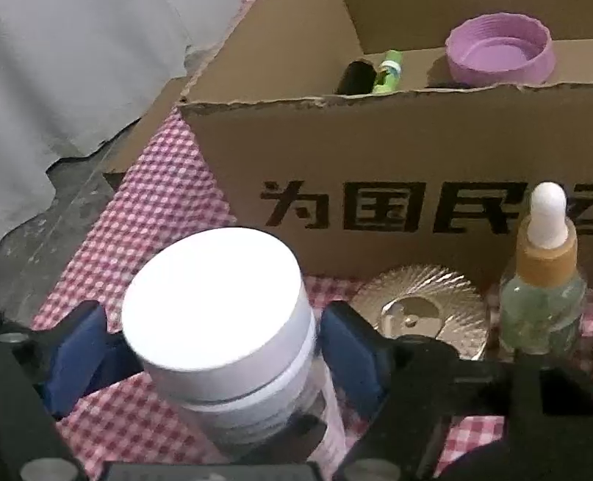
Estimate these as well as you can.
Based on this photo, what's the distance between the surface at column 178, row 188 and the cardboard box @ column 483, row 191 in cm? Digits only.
23.0

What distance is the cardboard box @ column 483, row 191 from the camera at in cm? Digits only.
18.7

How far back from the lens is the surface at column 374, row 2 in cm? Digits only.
36.0

